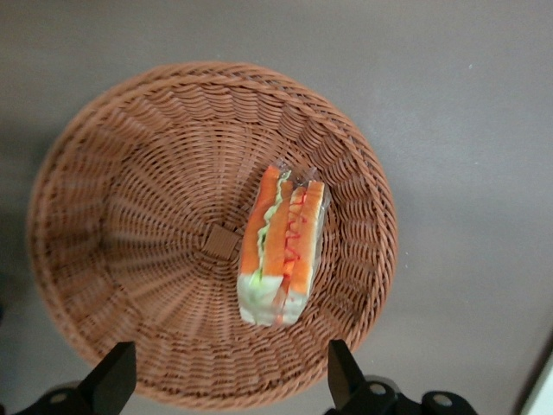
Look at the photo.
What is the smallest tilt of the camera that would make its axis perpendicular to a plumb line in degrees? Approximately 78°
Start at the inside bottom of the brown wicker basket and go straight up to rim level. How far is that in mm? Approximately 42mm
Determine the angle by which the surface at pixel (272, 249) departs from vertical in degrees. Approximately 50°
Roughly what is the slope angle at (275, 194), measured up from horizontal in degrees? Approximately 61°
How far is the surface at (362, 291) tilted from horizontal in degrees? Approximately 66°
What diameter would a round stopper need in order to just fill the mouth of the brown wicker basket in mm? Approximately 274mm
